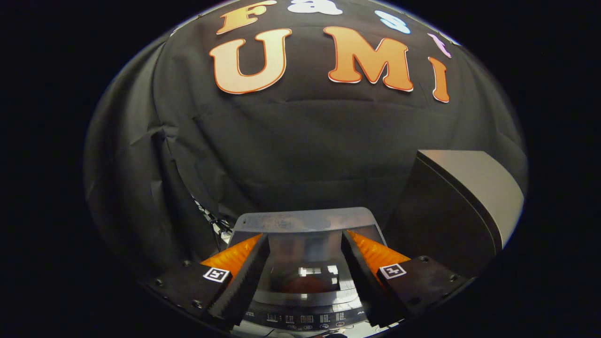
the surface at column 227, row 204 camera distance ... 0.788 m
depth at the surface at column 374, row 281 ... 0.061 m
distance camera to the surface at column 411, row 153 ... 0.598 m
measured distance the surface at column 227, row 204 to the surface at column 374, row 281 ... 0.882 m
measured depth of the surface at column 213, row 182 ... 0.683 m
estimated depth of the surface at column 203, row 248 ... 0.651 m
